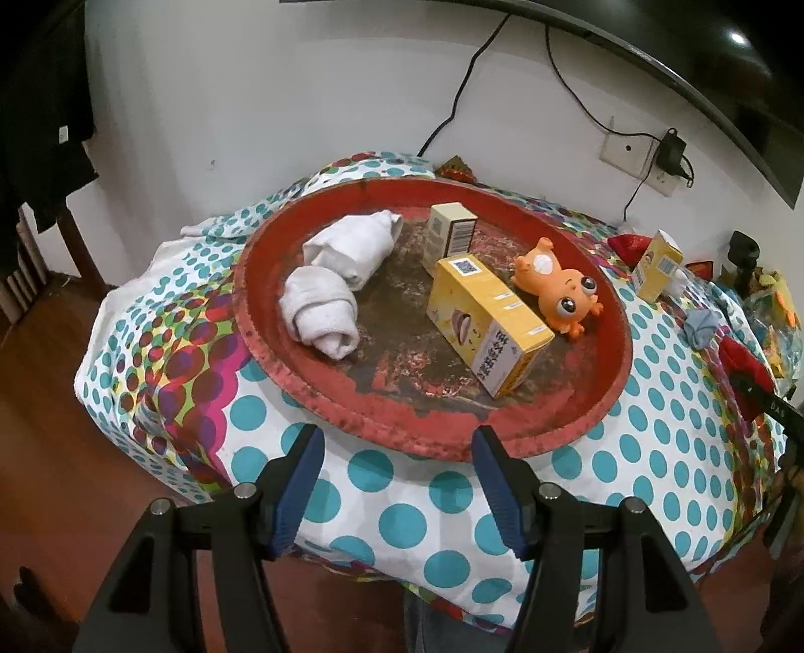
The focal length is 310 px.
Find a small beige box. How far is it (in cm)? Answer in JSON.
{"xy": [450, 225], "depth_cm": 21.8}
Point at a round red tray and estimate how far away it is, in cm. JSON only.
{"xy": [403, 393], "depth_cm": 18.9}
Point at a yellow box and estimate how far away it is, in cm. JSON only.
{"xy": [498, 336], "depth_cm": 16.9}
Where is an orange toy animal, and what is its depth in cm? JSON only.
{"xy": [565, 293], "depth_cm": 21.8}
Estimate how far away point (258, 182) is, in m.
0.52
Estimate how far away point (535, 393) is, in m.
0.20
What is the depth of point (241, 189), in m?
0.54
